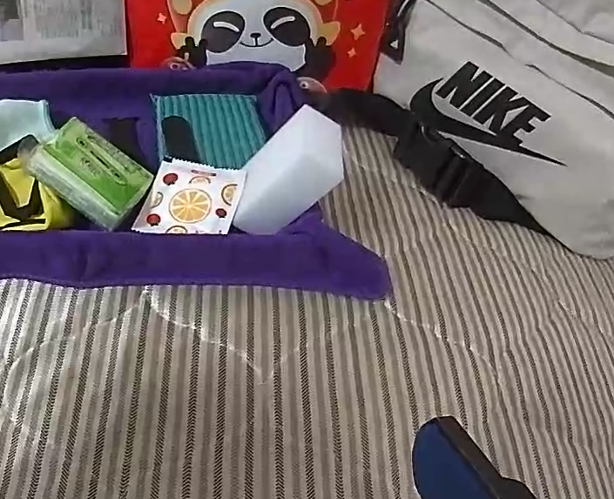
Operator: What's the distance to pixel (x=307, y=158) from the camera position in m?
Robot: 0.313 m
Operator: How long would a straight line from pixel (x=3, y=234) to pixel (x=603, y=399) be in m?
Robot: 0.417 m
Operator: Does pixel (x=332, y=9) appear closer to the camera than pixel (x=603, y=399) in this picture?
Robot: no
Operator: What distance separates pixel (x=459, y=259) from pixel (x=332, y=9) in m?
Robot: 0.231 m
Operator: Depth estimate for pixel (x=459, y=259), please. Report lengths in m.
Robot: 0.393 m
